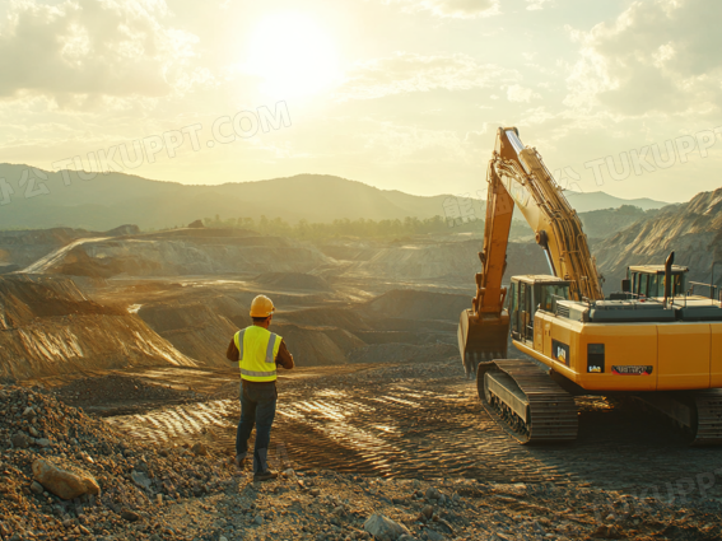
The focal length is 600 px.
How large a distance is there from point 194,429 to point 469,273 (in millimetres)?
53616

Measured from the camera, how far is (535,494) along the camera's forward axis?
21.6 ft

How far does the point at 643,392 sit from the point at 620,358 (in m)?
1.84

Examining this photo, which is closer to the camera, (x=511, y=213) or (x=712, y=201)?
(x=511, y=213)

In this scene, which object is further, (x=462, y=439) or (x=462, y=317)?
(x=462, y=317)

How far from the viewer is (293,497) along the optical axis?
542 centimetres

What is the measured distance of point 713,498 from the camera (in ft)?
21.5

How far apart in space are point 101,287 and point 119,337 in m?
20.0

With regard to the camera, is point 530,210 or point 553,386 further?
point 530,210

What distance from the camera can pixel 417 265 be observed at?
208 ft

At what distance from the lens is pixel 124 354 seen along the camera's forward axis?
18387mm

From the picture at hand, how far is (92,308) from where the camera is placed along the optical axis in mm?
21123

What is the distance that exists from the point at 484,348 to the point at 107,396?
7.94 meters

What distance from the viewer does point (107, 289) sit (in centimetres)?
3650

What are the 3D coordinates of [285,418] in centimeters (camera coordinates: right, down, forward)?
(-134, 262, 1055)

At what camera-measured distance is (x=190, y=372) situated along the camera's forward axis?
16802 millimetres

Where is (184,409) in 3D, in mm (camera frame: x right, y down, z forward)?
(-3388, 2657, 11349)

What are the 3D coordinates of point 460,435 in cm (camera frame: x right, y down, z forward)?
(150, 251, 905)

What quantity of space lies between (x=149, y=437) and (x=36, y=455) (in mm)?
4703

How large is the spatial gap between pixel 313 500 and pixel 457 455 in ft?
10.7

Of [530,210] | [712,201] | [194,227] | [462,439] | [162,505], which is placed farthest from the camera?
[194,227]

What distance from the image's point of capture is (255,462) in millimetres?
5936

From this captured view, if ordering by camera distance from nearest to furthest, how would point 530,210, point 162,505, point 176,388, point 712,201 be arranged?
point 162,505, point 530,210, point 176,388, point 712,201
